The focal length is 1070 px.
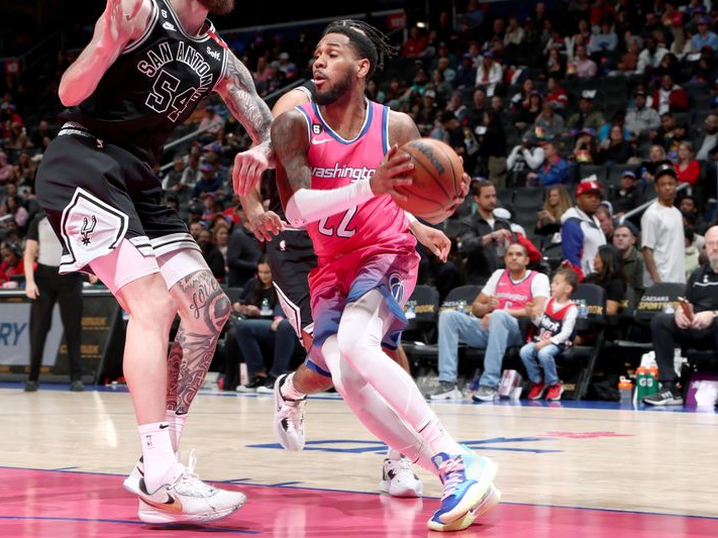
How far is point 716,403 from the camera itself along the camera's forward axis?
8.95 metres

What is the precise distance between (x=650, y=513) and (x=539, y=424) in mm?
3636

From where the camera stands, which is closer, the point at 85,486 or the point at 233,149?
the point at 85,486

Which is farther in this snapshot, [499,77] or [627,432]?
[499,77]

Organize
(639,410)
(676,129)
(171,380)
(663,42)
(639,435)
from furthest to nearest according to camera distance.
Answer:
1. (663,42)
2. (676,129)
3. (639,410)
4. (639,435)
5. (171,380)

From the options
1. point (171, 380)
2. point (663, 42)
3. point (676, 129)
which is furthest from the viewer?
point (663, 42)

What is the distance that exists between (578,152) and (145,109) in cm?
1085

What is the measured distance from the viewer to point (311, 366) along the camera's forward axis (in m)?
4.27

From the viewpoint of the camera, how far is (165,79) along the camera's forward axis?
3838 mm

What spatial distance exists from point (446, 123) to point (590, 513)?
12.5m

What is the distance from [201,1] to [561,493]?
89.8 inches

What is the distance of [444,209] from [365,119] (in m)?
0.78

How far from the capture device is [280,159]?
4.02 m

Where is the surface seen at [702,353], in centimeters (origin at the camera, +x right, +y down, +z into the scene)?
(291, 72, 907)

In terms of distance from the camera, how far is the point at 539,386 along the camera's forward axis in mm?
9727

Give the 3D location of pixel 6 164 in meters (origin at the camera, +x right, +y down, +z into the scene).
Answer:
(-7.11, -2.12, 21.59)

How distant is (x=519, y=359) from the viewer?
32.6 feet

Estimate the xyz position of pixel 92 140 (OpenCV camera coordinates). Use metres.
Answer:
(-0.95, -0.46, 3.81)

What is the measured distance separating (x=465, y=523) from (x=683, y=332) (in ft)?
20.5

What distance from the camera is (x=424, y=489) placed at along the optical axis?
14.1 ft

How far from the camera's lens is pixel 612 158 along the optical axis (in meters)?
14.0

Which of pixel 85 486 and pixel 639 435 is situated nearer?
pixel 85 486

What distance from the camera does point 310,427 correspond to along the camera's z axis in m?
6.96
